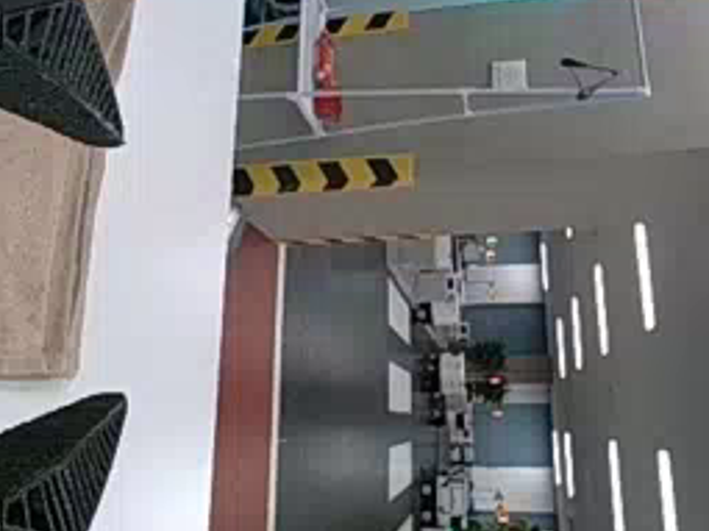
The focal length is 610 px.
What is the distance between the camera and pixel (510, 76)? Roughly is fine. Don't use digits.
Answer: Two hundred twenty-one centimetres
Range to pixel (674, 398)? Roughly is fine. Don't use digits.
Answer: Five hundred forty centimetres
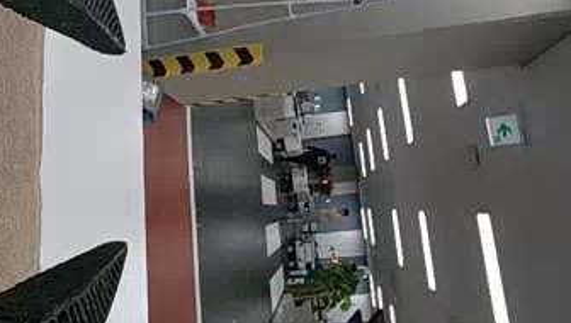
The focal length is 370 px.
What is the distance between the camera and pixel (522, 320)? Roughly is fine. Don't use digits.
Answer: Three hundred thirty-six centimetres
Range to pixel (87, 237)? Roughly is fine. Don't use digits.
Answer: Forty-one centimetres
